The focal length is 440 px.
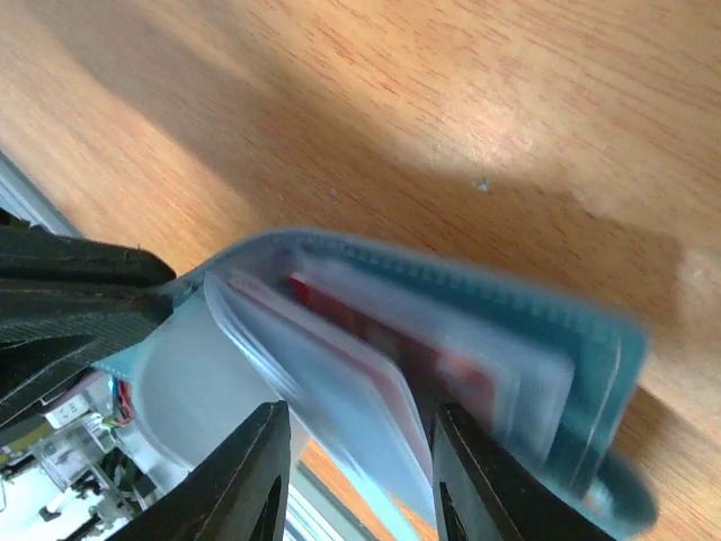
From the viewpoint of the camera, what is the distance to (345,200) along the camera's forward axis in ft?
0.39

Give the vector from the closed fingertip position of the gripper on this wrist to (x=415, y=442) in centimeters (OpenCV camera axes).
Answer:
(1.2, 0.4, -0.1)

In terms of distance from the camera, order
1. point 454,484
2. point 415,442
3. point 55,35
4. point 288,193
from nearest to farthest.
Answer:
1. point 454,484
2. point 415,442
3. point 288,193
4. point 55,35

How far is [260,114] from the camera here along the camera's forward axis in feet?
0.41

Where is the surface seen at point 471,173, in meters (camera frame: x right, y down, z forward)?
(0.023, -0.019, 0.091)

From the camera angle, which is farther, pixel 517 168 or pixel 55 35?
pixel 55 35

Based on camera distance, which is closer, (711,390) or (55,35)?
(711,390)

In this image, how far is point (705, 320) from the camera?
2.98 inches

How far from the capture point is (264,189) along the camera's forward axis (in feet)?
0.46

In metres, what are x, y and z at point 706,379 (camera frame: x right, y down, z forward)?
(0.064, 0.021, 0.080)

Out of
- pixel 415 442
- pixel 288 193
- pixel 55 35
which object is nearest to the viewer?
pixel 415 442

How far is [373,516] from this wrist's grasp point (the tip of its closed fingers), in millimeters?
146

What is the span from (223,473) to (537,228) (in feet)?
0.23

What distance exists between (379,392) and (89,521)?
3260mm

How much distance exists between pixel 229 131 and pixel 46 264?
0.07 metres

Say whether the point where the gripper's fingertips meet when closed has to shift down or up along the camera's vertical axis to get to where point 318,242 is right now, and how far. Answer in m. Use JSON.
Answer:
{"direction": "up", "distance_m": 0.039}

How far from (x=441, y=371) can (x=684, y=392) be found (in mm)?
46

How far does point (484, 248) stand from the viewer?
0.320 ft

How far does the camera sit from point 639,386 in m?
0.09

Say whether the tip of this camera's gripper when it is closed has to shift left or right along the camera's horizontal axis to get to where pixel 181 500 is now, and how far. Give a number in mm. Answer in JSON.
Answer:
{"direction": "left", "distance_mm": 23}

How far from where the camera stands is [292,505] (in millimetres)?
289

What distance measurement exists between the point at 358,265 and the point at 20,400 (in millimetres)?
94

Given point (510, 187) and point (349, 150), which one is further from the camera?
point (349, 150)

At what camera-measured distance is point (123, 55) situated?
0.16m

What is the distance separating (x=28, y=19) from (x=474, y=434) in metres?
0.24

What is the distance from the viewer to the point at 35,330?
3.50 inches

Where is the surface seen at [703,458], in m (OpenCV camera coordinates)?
(0.070, 0.038, 0.088)
